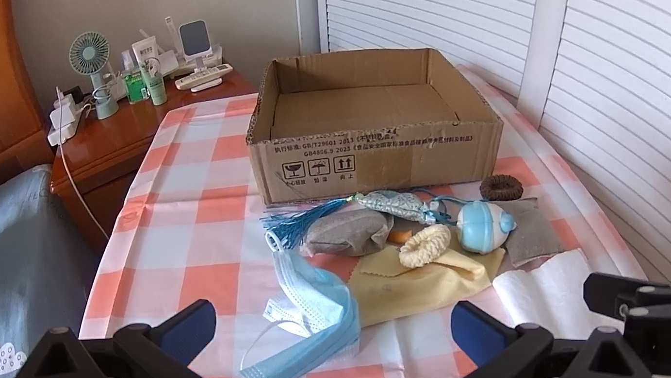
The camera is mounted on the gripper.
[request] If the image is split into two equal columns numbered 0 and 1 from the right, which holds the white tissue, column 1 or column 0?
A: column 1 B: column 0
[reply] B
[request] From the camera's view, does putting your hand on the left side of the blue round toy and pushing move the blue round toy toward the blue face mask?
A: no B: yes
[reply] A
[request] If this photo were flipped top to bottom, which half would the blue round toy appear in, right or left?
A: right B: left
[reply] A
[request] Would moving the cream scrunchie a bit to the right, as the camera sees it, bring it sideways closer to the blue face mask?
A: no B: yes
[reply] A
